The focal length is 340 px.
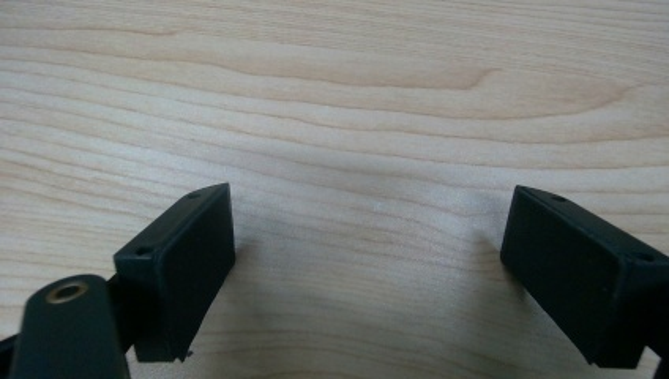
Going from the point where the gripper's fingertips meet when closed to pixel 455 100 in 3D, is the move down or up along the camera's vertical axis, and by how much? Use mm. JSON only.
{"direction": "up", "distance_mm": 40}

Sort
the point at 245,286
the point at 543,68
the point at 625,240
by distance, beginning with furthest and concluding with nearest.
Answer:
the point at 543,68, the point at 245,286, the point at 625,240

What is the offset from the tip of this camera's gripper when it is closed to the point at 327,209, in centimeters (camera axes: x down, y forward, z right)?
(0.0, 0.0, -1.1)

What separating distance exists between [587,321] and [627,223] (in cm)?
6.3

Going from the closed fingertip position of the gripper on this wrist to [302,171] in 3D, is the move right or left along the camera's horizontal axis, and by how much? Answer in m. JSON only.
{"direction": "left", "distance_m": 0.020}

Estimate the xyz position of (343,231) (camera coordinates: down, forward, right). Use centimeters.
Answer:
(1.4, 11.0, 0.3)

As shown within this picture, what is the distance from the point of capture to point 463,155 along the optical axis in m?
0.118

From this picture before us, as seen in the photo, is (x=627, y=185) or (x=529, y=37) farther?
(x=529, y=37)

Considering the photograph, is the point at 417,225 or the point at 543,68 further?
the point at 543,68

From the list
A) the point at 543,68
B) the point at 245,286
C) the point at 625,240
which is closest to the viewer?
the point at 625,240

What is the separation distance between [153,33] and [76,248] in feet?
0.313

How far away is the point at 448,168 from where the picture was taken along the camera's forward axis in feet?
0.382

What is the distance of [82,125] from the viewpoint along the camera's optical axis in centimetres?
12.6

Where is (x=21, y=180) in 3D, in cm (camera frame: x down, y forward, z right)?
(-0.3, 11.4, -10.5)

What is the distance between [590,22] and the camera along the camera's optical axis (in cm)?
14.6

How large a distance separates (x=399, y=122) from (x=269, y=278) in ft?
0.231

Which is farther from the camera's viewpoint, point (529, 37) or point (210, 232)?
point (529, 37)

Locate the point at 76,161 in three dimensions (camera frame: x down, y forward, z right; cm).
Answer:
(-1.0, 11.9, -9.0)

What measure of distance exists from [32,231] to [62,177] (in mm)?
20

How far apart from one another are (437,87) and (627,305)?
93 mm

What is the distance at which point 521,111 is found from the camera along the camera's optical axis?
0.413 feet

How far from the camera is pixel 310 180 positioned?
0.116 meters

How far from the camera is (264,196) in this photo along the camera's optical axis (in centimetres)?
11.4

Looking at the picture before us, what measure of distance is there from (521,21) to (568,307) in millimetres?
127

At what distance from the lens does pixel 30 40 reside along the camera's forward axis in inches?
5.77

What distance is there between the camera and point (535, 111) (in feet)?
0.413

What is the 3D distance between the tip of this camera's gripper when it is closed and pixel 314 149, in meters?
0.027
